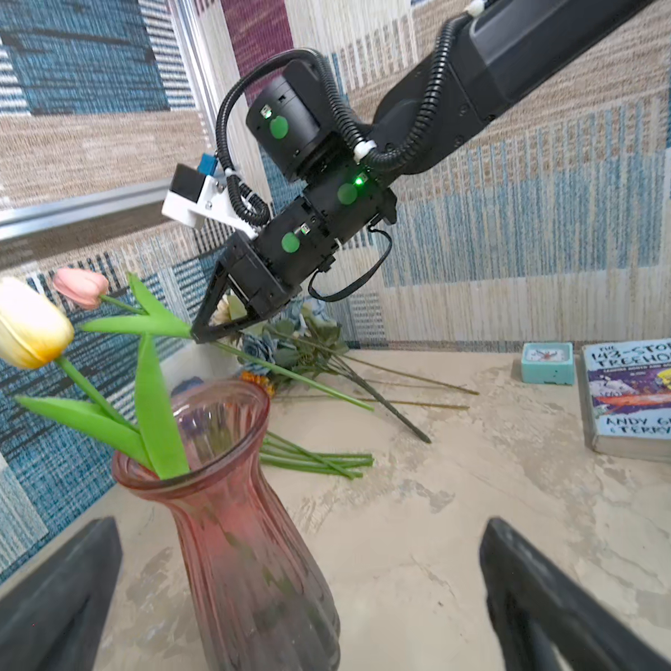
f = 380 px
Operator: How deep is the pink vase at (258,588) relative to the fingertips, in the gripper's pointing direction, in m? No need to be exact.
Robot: 0.08 metres
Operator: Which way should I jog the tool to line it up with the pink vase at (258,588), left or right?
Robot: left
